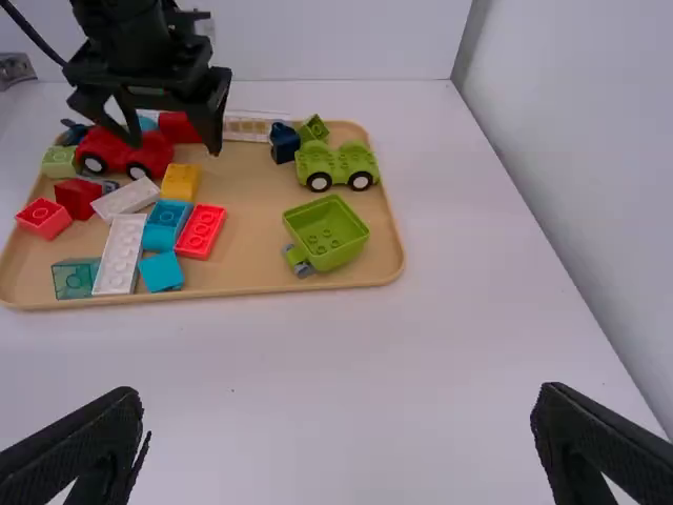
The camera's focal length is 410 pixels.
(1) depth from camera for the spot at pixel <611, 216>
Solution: 0.411 meters
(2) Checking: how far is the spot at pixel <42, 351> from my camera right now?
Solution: 0.336 meters
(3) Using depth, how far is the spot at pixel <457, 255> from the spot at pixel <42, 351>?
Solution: 0.395 meters
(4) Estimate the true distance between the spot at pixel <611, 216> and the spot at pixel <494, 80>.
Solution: 0.293 meters
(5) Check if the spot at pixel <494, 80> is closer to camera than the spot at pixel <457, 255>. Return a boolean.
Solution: False
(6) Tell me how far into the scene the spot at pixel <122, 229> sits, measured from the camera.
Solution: 0.405 meters
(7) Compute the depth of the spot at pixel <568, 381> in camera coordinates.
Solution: 0.360 meters
